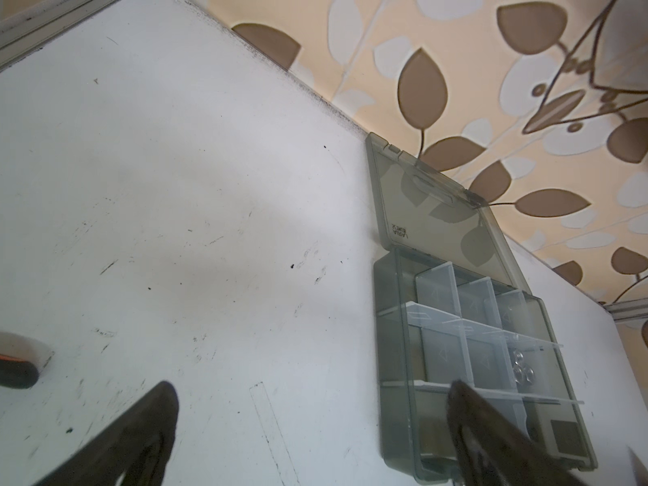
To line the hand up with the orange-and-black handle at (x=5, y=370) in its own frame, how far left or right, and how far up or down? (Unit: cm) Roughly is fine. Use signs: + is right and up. -17, -4
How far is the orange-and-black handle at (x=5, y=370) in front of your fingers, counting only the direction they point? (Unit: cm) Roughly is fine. 4
